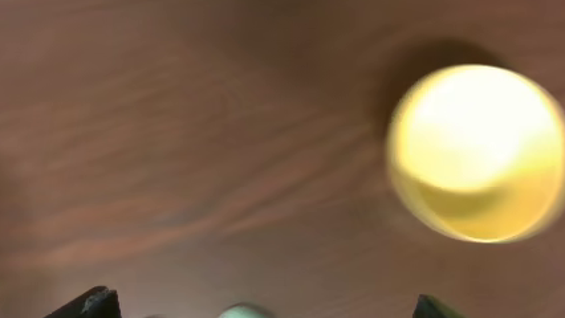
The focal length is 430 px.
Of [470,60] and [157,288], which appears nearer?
[157,288]

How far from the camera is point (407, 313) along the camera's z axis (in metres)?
0.32

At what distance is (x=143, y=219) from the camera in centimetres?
31.3

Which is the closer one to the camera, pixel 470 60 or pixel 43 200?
pixel 43 200

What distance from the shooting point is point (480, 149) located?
33.7 centimetres

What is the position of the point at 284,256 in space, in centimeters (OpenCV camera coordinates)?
(0.1, 7.2, 31.8)

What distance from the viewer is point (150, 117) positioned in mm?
323

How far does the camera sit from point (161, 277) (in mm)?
308

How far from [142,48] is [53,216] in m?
0.14

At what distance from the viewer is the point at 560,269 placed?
334mm

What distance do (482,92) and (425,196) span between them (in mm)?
86

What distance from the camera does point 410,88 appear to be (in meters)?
0.34

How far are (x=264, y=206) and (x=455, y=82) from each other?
162 mm

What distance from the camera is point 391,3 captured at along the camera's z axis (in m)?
0.35

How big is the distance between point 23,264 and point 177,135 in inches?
5.75

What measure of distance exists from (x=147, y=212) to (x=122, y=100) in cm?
8.8

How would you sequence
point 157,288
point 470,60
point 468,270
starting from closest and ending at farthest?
point 157,288, point 468,270, point 470,60

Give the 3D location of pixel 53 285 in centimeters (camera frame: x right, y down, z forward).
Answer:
(-16.6, 9.2, 30.1)

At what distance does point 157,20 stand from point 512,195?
11.63 inches

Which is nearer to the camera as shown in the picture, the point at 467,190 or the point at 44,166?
the point at 44,166

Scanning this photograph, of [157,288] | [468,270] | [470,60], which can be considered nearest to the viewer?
[157,288]

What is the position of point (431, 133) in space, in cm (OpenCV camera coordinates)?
(11.4, -2.0, 33.6)

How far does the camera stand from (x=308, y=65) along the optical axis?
1.112ft
